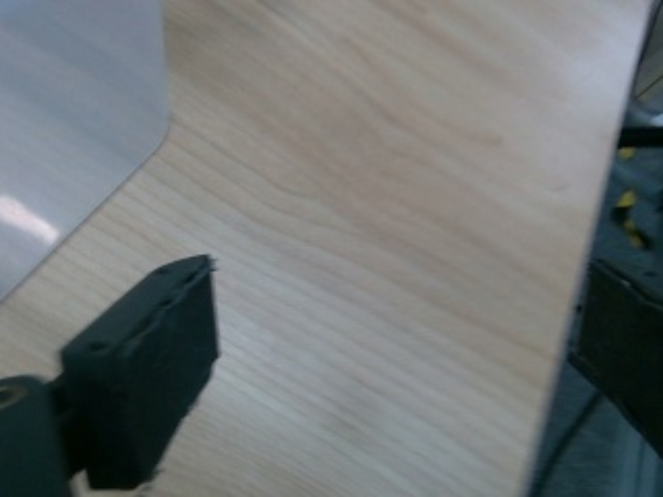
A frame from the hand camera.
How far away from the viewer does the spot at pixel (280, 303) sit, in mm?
The depth is 170 mm.
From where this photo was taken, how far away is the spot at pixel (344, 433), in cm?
Depth: 15.6 cm.
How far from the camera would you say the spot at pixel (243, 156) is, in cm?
The camera is 19.3 cm from the spot at pixel (243, 156).
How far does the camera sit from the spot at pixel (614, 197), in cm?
114.9 cm from the camera.
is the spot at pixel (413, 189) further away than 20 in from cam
No.
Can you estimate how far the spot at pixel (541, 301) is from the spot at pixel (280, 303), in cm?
Around 11.9 cm, point to point.
